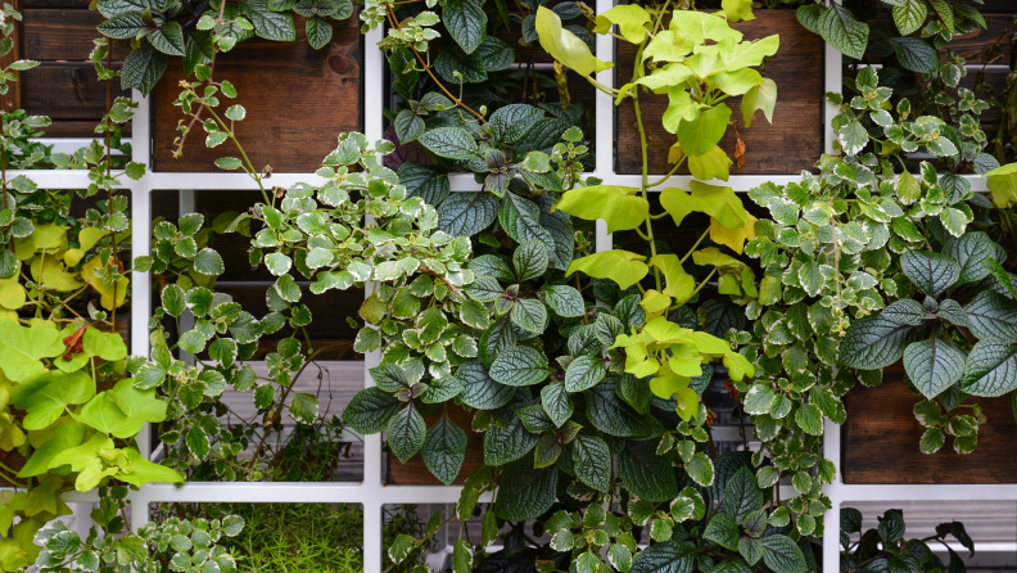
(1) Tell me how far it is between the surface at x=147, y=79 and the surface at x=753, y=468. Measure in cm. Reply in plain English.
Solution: The surface at x=147, y=79 and the surface at x=753, y=468 sit about 78.5 cm from each other.
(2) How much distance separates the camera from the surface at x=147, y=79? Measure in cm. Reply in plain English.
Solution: The range from the camera to the surface at x=147, y=79 is 79.9 cm.
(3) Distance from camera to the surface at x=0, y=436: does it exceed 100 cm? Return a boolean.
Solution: false
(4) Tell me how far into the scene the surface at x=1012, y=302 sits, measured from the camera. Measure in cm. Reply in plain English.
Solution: The estimated depth of the surface at x=1012, y=302 from the camera is 78.2 cm.
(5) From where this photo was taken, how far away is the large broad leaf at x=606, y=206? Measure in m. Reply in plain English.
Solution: The z-distance from the camera to the large broad leaf at x=606, y=206 is 0.751 m.
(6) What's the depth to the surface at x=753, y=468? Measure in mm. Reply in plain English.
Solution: The surface at x=753, y=468 appears at a camera distance of 856 mm.
